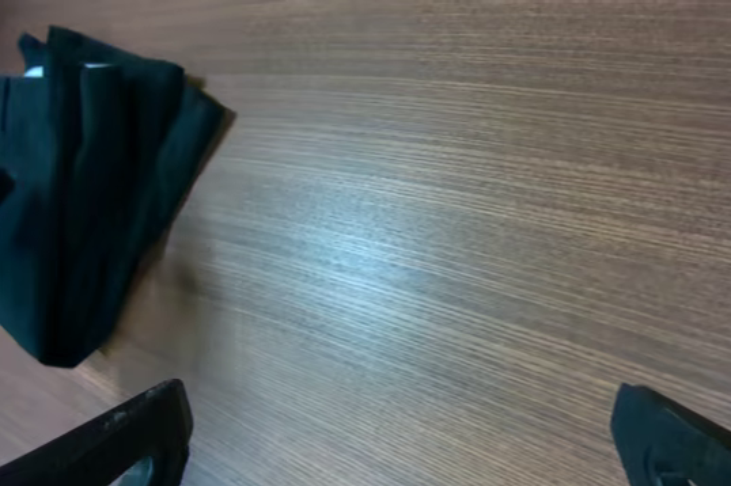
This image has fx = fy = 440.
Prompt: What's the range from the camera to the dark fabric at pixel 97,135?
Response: Approx. 36.7 centimetres

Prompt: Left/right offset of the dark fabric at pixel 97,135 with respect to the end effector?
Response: Left by 26.7 centimetres

